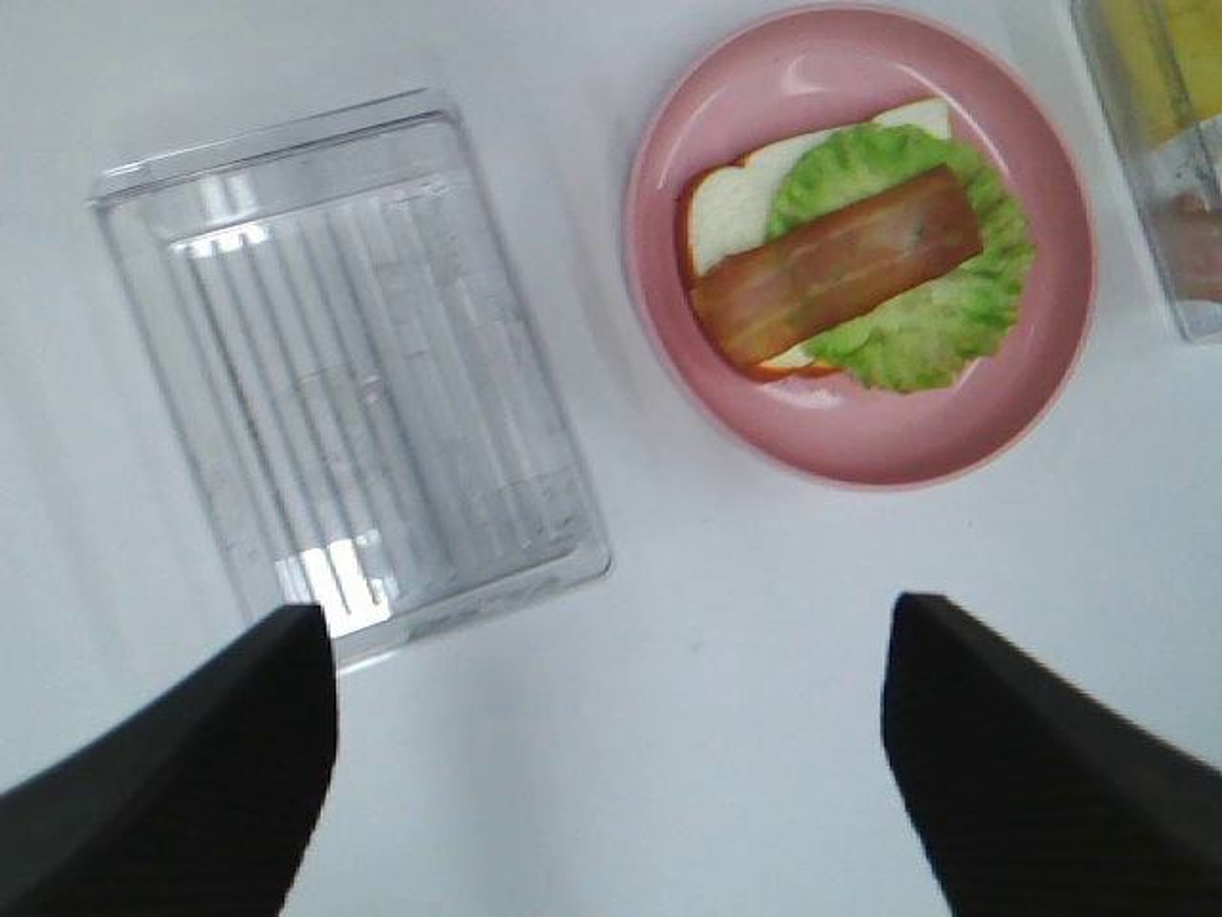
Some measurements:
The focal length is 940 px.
Q1. how wide would u say the pink plate is
No need to be exact.
A1. ~196 millimetres

Q2. the bacon strip, width
No need to be exact.
A2. ~43 millimetres

Q3. Tell me how long the bacon strip is, end to end. No need to be exact.
A3. ~123 millimetres

